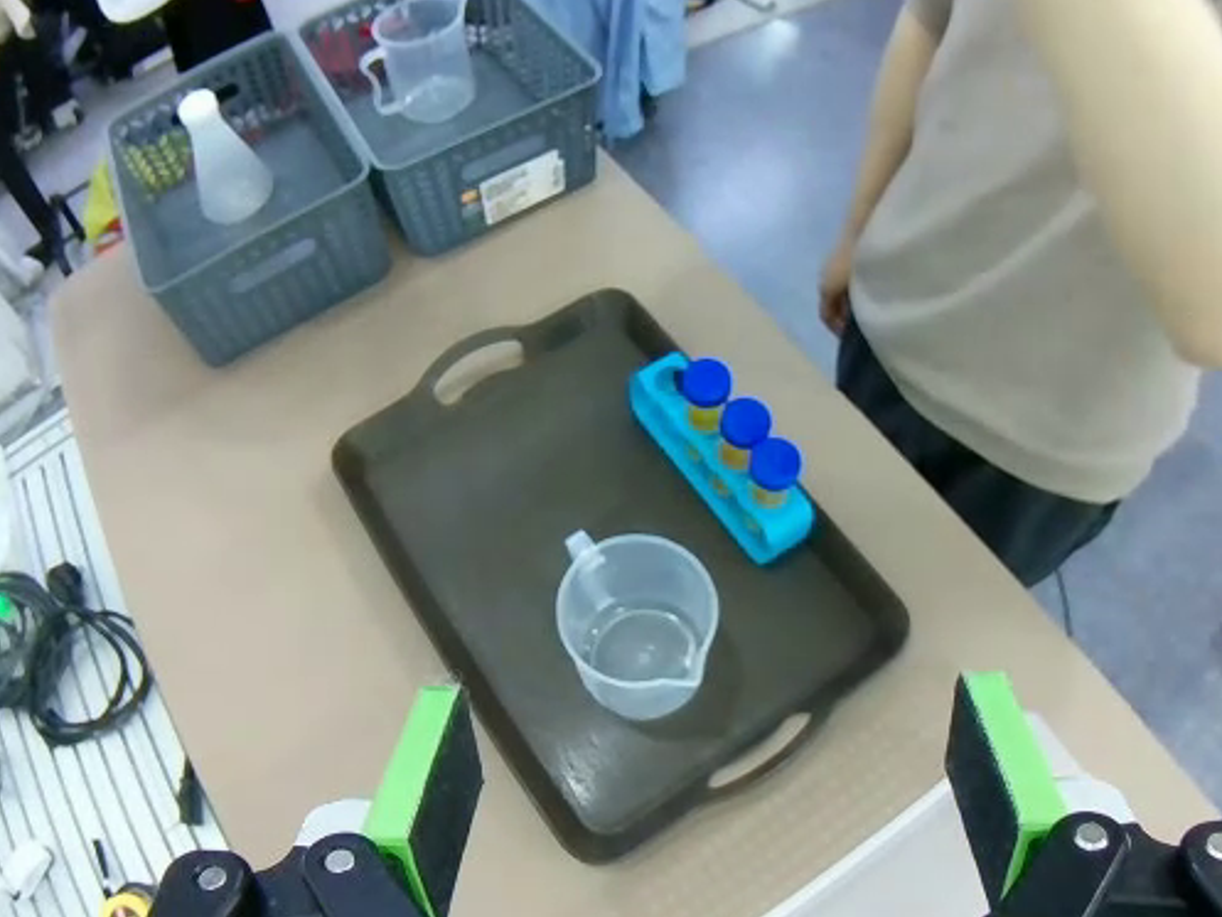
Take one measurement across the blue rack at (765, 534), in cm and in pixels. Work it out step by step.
True size ~ 17.3 cm
Edges: (647, 367), (794, 546)
Size in the image = sqrt((794 - 647)**2 + (546 - 367)**2) = 232 px
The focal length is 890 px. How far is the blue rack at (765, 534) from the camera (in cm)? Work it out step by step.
Distance = focal length * true size / size in the image = 890 * 17.3 / 232 = 66.4 cm
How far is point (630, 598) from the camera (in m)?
0.584
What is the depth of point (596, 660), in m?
0.613
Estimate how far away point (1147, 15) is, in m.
0.264
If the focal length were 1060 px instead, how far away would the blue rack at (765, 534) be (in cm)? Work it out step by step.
Distance = focal length * true size / size in the image = 1060 * 17.3 / 232 = 79.0 cm
